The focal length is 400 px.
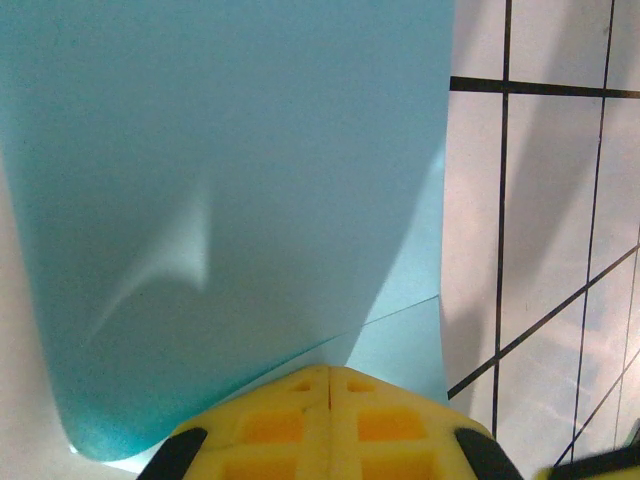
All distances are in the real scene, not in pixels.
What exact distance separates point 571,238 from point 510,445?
10.1cm

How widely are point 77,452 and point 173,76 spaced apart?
62 millimetres

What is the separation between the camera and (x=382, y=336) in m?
0.107

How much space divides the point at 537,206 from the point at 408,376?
93 millimetres

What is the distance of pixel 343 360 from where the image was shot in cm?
9.9

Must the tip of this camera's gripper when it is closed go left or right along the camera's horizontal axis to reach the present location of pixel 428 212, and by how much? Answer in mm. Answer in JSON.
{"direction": "right", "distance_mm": 30}

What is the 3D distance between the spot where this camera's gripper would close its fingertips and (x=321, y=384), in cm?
1.4

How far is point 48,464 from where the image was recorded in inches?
2.37

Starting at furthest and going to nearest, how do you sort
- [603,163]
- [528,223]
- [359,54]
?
[603,163]
[528,223]
[359,54]

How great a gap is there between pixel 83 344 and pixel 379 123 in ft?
0.250

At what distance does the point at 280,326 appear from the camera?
85 millimetres

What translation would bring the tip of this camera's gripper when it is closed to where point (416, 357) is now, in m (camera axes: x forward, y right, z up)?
(0.025, 0.028, 0.000)

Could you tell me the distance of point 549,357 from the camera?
0.193 meters

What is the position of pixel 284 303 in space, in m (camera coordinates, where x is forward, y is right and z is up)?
(0.085, -0.007, -0.013)

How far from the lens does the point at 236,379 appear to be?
8.0 centimetres

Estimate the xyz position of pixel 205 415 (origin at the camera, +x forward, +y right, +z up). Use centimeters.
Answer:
(6.9, -2.0, -3.0)

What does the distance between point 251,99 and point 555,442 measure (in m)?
0.246

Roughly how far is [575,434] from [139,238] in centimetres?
28.4

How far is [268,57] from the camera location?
74mm

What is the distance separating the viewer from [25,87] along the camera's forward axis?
52 mm

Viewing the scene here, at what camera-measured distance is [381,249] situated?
10.2 centimetres

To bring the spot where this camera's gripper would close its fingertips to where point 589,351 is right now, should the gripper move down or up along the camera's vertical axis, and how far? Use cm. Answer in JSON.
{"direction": "down", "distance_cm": 3.2}

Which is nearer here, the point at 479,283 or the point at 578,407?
the point at 479,283

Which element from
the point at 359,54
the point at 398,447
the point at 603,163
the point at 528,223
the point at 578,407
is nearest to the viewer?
the point at 398,447

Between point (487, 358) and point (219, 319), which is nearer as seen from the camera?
point (219, 319)

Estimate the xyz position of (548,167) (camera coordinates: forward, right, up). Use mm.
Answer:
(161, 95, 31)
